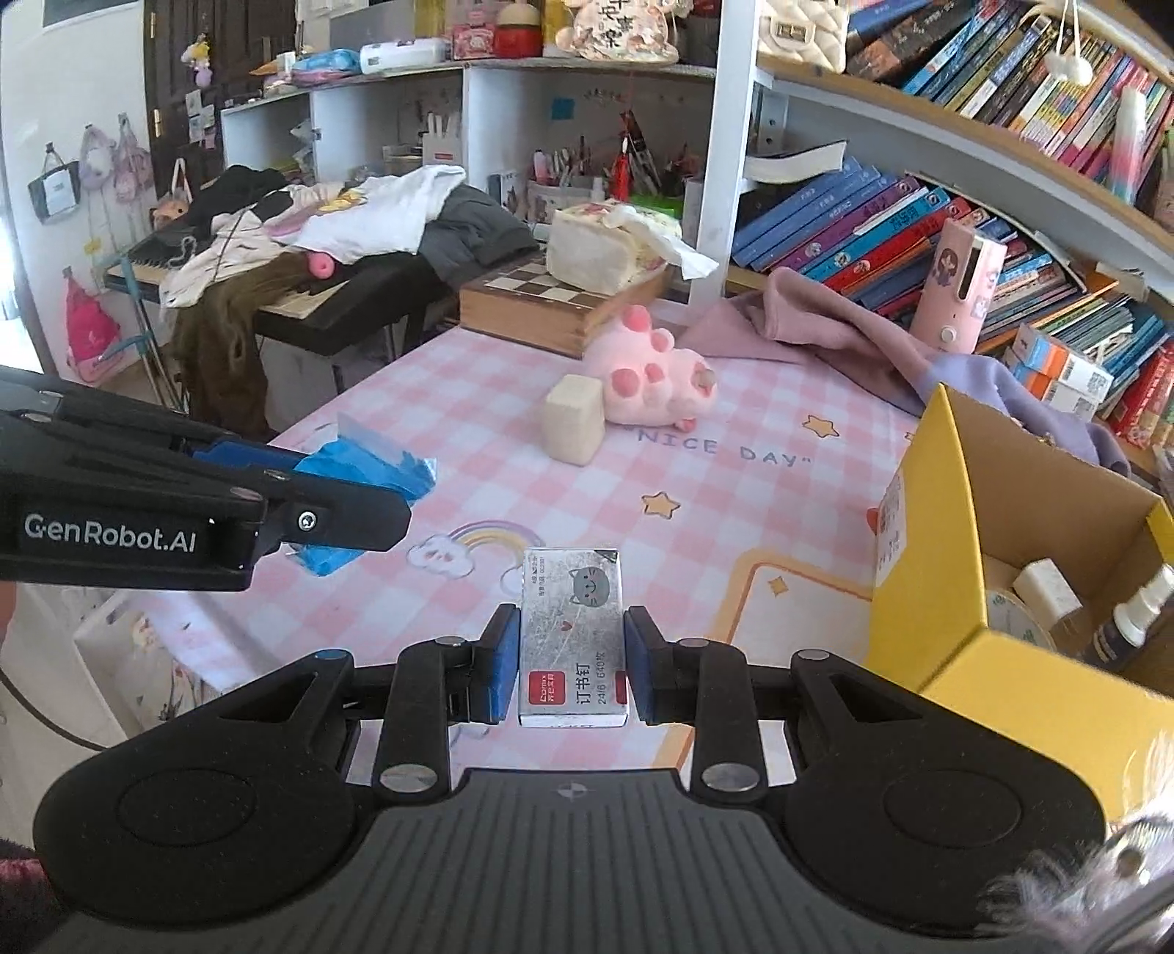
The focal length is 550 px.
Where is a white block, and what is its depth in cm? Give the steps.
Position in the image: (572, 409)
Opposite edges: (573, 374), (573, 463)
Span in the image = 463 − 374 = 89 px
True span ≈ 6.4 cm
Depth = focal length × true span / span in the image = 550 × 6.4 / 89 = 39.6 cm
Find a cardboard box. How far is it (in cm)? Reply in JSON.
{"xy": [992, 468], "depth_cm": 30.7}
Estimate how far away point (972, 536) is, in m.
0.19
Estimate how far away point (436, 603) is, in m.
0.30
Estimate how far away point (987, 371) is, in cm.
44.5
